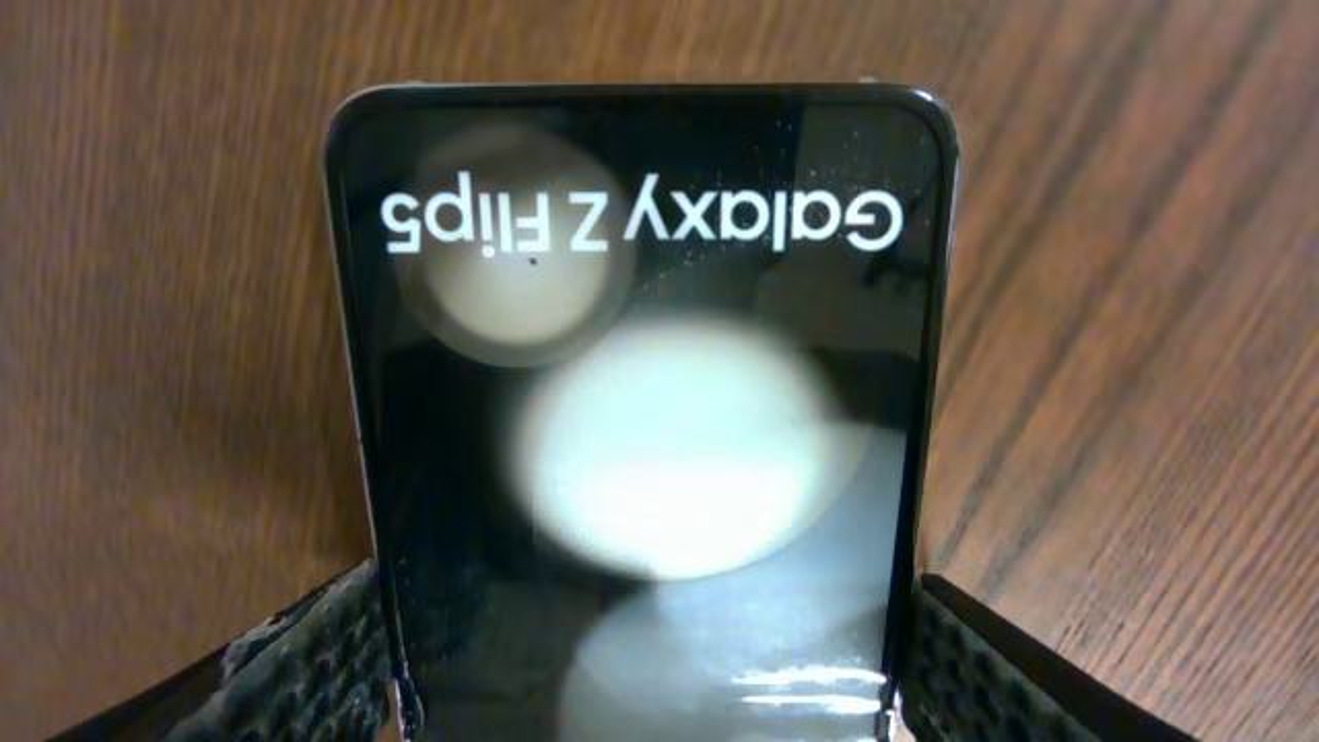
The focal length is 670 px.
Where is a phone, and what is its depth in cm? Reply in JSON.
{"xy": [644, 256], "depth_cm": 7.4}
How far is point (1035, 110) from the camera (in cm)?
7.9
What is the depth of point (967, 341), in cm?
8.7
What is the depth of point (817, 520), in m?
0.084
